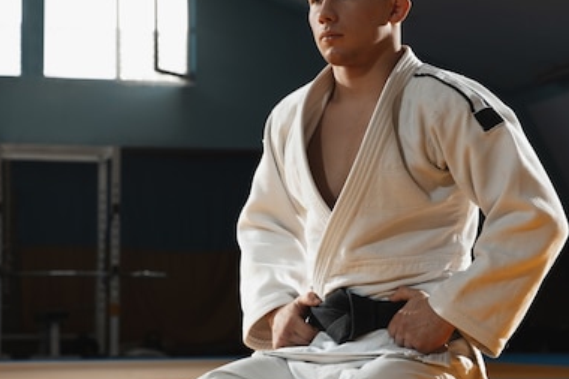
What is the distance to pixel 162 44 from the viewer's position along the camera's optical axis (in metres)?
13.1

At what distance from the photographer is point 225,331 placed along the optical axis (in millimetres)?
14133

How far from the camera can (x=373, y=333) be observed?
2.87m

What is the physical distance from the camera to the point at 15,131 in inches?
509

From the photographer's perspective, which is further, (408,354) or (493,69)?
(493,69)

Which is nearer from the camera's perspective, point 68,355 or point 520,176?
point 520,176

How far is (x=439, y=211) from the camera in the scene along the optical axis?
2.93 metres

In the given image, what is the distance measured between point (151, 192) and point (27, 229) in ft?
4.43

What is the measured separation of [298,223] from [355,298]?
1.20 ft

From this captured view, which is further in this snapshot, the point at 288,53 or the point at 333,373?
the point at 288,53

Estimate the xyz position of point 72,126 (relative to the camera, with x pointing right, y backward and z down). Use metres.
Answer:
(-2.08, -13.08, -0.62)

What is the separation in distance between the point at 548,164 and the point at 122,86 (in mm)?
4477

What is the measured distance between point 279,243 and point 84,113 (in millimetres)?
10152

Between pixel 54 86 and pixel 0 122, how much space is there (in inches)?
24.8

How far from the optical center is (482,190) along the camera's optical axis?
9.21ft

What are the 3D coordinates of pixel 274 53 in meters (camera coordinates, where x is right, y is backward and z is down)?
(-0.10, -13.62, -1.40)

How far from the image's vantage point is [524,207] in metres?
2.72

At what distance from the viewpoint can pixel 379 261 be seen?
290 centimetres

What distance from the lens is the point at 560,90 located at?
12.5 m

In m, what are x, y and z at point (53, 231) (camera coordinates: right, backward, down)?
(-2.41, -13.90, 0.44)

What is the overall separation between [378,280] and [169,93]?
34.9 feet
